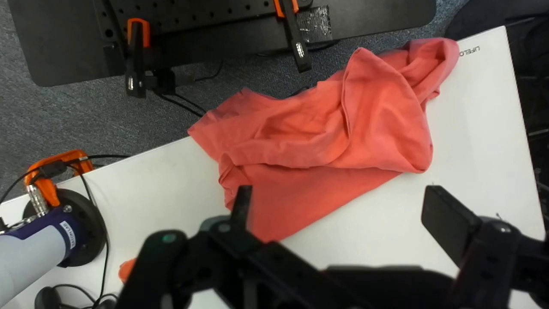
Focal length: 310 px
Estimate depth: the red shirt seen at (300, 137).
463 mm
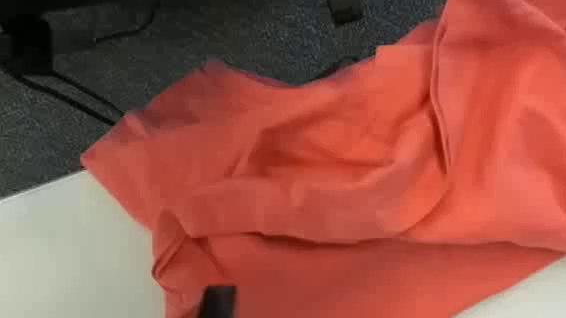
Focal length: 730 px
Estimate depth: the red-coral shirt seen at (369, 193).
451 mm
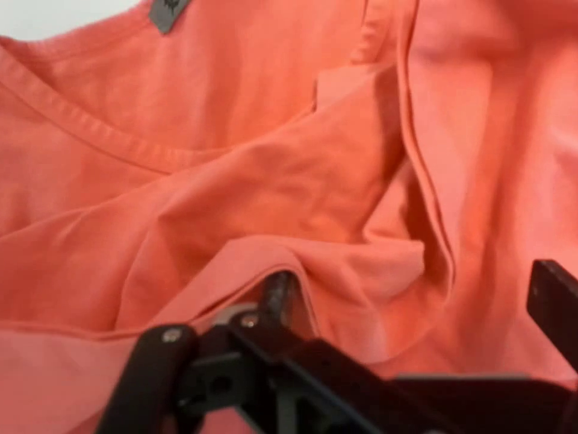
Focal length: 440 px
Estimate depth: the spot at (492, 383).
91 mm
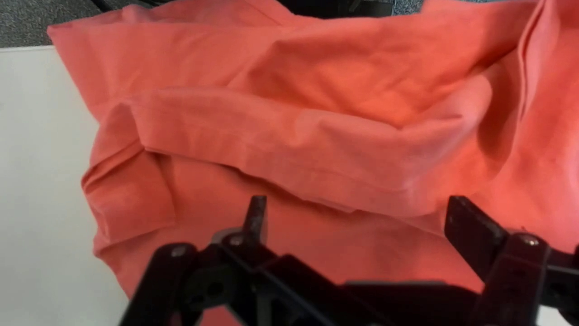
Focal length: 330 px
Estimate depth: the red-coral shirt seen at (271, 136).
147 mm
